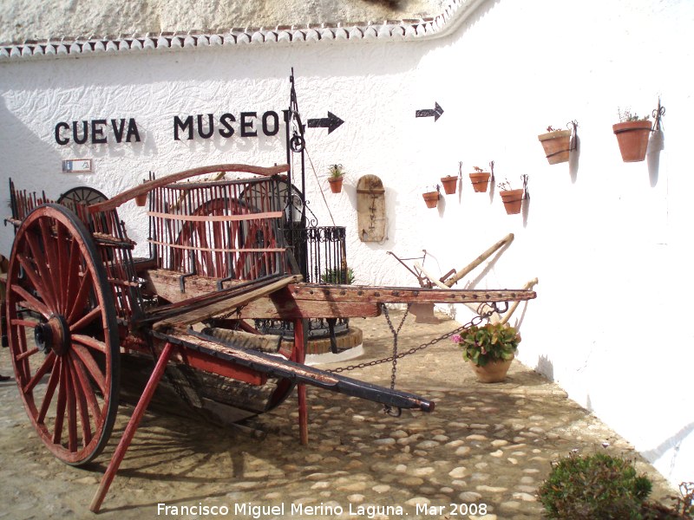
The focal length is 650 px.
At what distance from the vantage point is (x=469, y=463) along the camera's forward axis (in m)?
4.04

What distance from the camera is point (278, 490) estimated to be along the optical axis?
3705mm

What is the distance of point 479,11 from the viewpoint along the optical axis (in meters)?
8.05

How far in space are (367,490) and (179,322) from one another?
1419mm

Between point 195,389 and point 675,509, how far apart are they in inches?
106

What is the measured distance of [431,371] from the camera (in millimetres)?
6535

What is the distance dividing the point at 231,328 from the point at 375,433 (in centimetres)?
171

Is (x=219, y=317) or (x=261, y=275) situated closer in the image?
(x=219, y=317)

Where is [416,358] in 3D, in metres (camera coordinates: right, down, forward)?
(0.76, 1.08, 7.14)

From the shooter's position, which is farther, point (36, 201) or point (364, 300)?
point (36, 201)

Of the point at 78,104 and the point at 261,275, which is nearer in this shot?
the point at 261,275

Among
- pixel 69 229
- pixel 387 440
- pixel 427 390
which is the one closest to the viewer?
pixel 69 229

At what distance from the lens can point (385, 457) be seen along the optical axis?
419 centimetres

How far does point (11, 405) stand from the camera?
5.66 metres

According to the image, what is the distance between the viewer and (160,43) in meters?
10.2

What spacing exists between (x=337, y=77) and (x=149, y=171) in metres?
3.37

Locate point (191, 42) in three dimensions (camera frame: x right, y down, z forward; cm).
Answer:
(-243, -339, 1019)

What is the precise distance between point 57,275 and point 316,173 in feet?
21.3

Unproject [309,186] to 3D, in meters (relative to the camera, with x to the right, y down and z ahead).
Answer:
(-0.61, -1.18, 10.50)

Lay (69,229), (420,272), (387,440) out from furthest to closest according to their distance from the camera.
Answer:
(420,272), (387,440), (69,229)

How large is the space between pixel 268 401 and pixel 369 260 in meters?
6.44

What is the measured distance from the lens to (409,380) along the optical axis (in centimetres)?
621

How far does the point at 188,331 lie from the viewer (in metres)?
3.69
